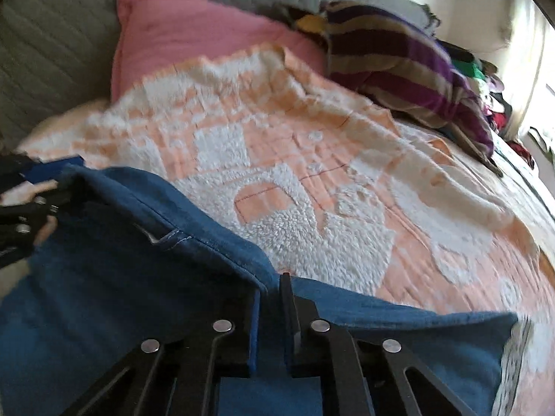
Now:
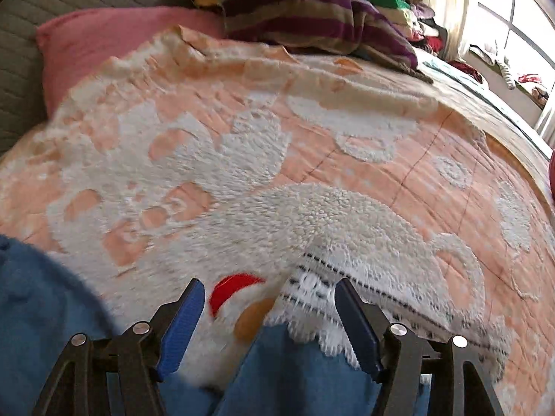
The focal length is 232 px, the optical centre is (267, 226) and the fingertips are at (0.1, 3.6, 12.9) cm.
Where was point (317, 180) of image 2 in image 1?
[413, 300]
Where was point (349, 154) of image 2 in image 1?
[442, 273]
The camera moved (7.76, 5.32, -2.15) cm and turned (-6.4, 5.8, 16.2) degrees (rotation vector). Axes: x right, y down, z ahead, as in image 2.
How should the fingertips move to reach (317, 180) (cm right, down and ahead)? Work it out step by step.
Same point in image 1: (413, 300)
Lens distortion: too large to triangulate
Depth ≈ 20.7 cm
Right of the camera ≈ 4.7 cm
Down from the camera ≈ -4.3 cm
From the fingertips = (right, down, depth) - fingertips = (4.7, -4.3, 20.7) - (0.1, 3.6, 12.9) = (4.6, -7.9, 7.8) cm
Would the fingertips close on that exact spot? no
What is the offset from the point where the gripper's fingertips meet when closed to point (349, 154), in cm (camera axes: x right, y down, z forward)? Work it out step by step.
Same point in image 1: (442, 273)
Lens distortion: too large to triangulate
Depth ≈ 22.8 cm
Right of the camera ≈ 8.8 cm
Down from the camera ≈ -7.7 cm
From the fingertips = (right, down, depth) - fingertips = (8.8, -7.7, 22.8) - (0.1, 3.6, 12.9) = (8.7, -11.3, 9.9) cm
Would the fingertips close on that exact spot? no
